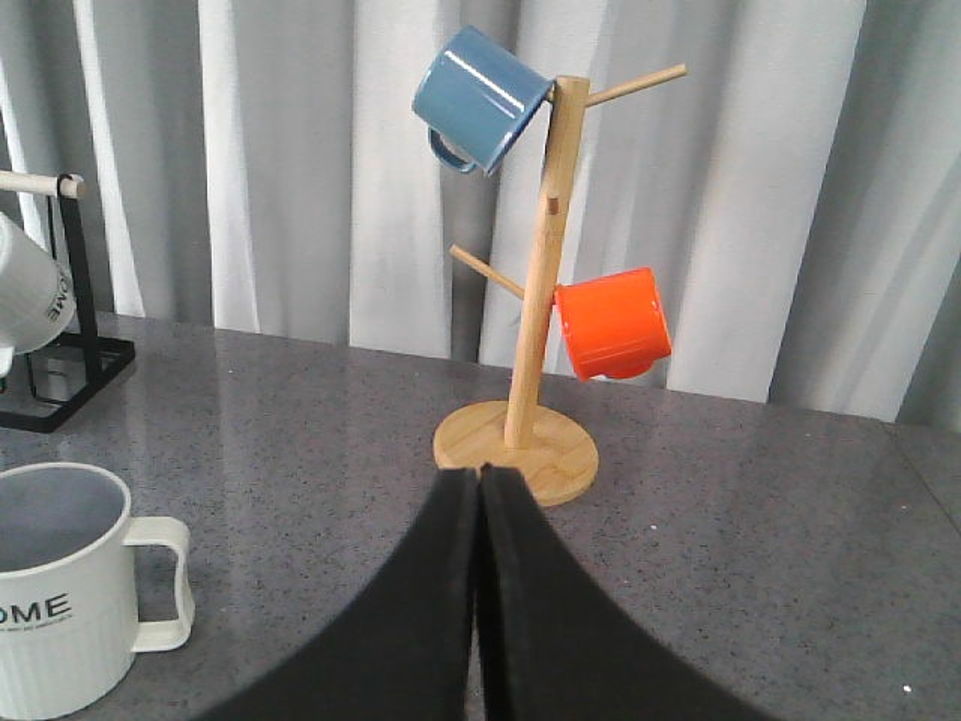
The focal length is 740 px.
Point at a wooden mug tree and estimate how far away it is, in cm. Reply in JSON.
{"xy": [515, 431], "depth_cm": 57.3}
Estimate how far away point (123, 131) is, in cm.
66.3
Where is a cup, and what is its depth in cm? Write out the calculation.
Pixel: (478, 96)
Edge pixels: (427, 72), (518, 136)
Span in pixels = √((518 - 427)² + (136 - 72)²) = 111 px
Actual span ≈ 6.9 cm
Depth = focal length · actual span / span in pixels = 740 · 6.9 / 111 = 46.0 cm
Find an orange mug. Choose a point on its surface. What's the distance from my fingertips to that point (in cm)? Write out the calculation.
Where the fingertips would meet: at (494, 546), depth ≈ 11.7 cm
Orange mug: at (611, 316), depth ≈ 50.0 cm
Ahead = object depth - fingertip depth = 50.0 - 11.7 = 38.3 cm
Right of the fingertips ≈ 8.9 cm
Down from the fingertips ≈ -5.0 cm
Total distance = √(ahead² + right² + down²) = √(38.3² + 8.9² + (-5.0)²) = 39.6 cm
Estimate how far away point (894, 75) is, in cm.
58.0
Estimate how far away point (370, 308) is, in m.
0.717
